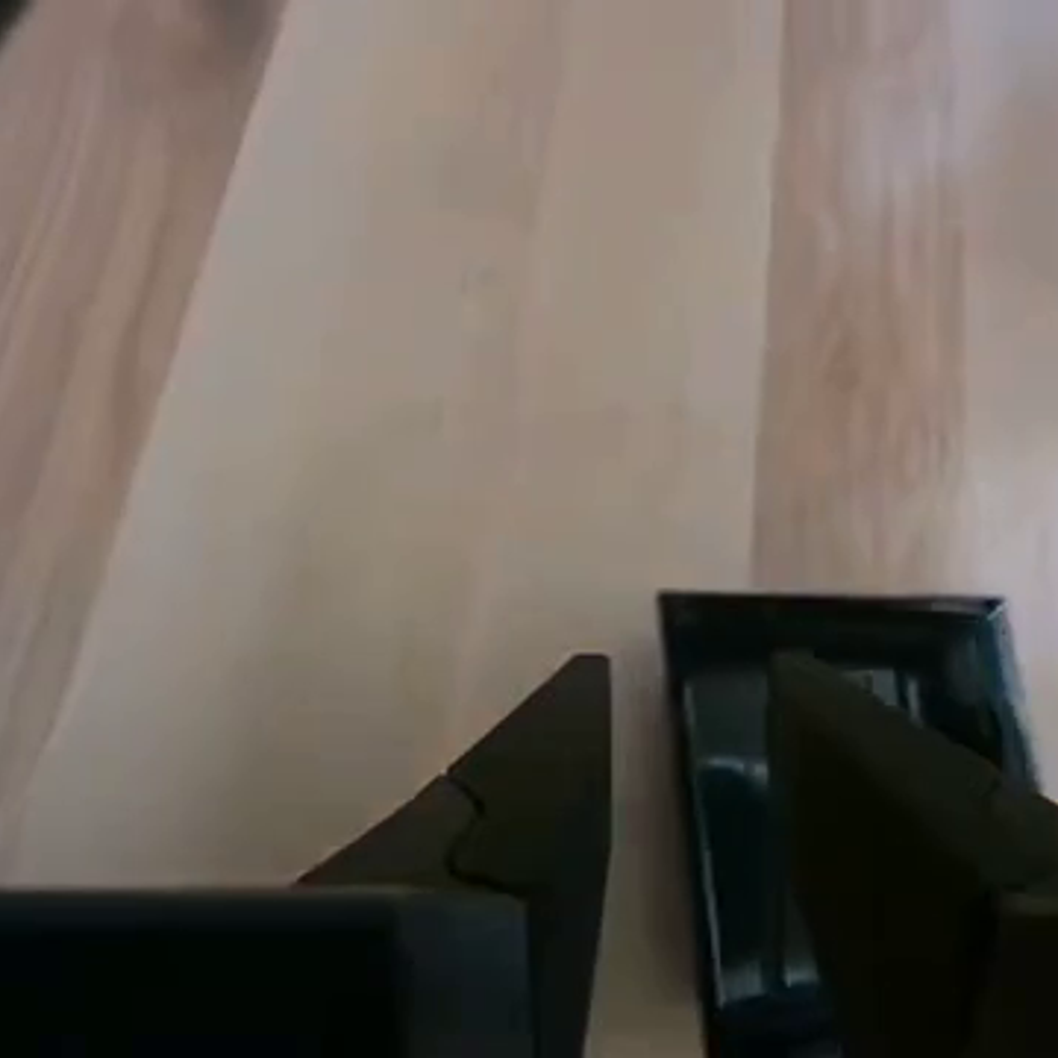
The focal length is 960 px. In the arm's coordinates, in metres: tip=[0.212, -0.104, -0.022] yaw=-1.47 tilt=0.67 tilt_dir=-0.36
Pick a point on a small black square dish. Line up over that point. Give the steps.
Small black square dish: at (918, 648)
Going straight down, the gripper lands at: (625, 717)
Gap right in the image ≈ 0.041 m
Gap up in the image ≈ 0.011 m
Image right, in the arm's axes = (cos(yaw), sin(yaw)) = (cos(-1.47), sin(-1.47)) = (0.101, -0.995)
Image up, in the arm's axes = (-sin(yaw), cos(yaw)) = (0.995, 0.101)
Move = gap right × image right + gap up × image up = 0.041 × (0.101, -0.995) + 0.011 × (0.995, 0.101) = (0.015, -0.040) m
Target = tip + move = (0.212, -0.104) + (0.015, -0.040) = (0.227, -0.144) m
Distance to move = √(0.015² + (-0.040)²) = 0.043 m
Lined up already (within 0.02 m)? 0.043 ≥ 0.02, so no
